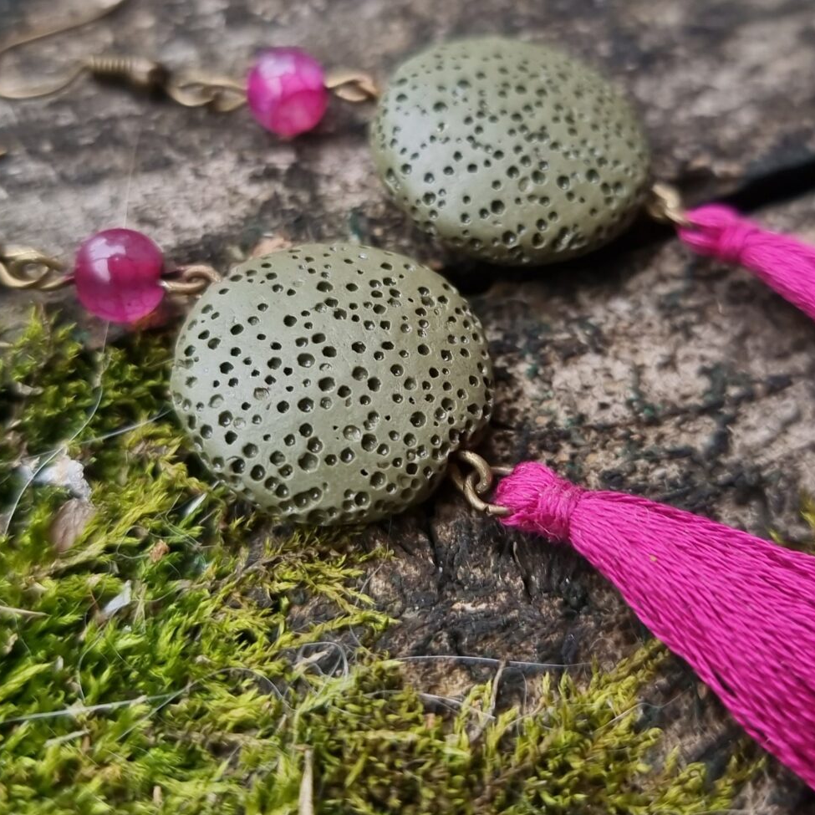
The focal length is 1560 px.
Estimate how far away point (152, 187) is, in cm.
14.4
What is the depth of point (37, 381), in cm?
12.8
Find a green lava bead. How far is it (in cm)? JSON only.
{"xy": [332, 381], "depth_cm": 12.4}
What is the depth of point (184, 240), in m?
0.140
